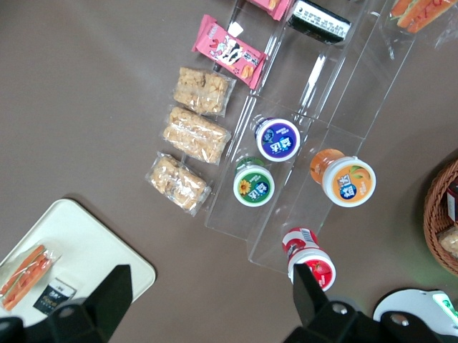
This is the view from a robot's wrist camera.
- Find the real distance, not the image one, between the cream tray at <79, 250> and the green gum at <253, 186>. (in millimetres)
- Around 451 millimetres
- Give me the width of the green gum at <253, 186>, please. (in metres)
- Around 0.052 metres
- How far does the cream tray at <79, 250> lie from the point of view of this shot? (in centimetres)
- Around 59.1 centimetres
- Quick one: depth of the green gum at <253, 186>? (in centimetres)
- Around 36.4 centimetres
